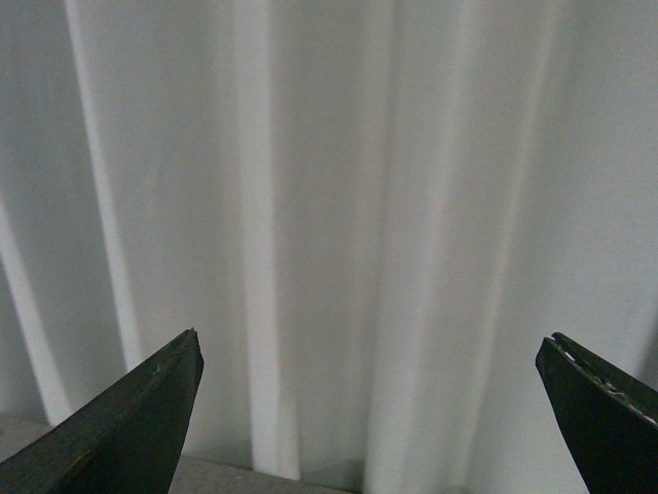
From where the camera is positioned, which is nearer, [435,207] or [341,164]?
[435,207]

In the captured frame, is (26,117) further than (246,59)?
Yes

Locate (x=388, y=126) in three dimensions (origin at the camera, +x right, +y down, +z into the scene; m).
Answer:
(0.052, -0.112, 0.363)

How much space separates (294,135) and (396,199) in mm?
105

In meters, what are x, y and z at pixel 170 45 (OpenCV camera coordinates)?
(-0.136, -0.176, 0.348)

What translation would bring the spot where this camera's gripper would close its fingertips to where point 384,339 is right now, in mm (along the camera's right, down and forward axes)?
(47, 65, 313)

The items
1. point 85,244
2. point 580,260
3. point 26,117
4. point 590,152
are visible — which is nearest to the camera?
point 590,152

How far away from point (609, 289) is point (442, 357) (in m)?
0.155

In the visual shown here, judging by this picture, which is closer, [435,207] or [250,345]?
[435,207]

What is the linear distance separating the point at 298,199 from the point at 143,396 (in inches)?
12.33

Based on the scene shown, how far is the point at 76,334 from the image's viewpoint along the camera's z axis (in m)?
0.504

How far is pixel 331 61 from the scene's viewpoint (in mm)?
337

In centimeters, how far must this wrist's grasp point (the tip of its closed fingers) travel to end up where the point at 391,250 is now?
28.6

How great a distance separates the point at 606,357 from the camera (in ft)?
1.152

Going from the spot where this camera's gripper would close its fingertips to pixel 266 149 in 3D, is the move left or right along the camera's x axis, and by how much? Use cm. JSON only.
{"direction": "left", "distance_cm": 6.1}

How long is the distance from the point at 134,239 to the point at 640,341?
18.19 inches

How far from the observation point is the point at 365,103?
35.6 centimetres

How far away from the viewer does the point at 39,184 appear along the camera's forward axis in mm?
420

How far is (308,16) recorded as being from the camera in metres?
0.320

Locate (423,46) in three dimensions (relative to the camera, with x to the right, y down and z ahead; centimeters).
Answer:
(7.3, -16.0, 31.7)

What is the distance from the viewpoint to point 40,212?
0.431m

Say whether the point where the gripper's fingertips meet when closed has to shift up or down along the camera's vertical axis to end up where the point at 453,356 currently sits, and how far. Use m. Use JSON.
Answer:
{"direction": "down", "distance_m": 0.082}

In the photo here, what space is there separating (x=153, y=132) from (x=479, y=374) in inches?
16.07

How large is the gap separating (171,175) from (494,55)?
29.9 cm

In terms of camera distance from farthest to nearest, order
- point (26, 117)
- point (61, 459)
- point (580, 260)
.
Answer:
point (26, 117) → point (580, 260) → point (61, 459)

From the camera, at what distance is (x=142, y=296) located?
1.413 feet

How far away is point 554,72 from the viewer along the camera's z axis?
0.319 m
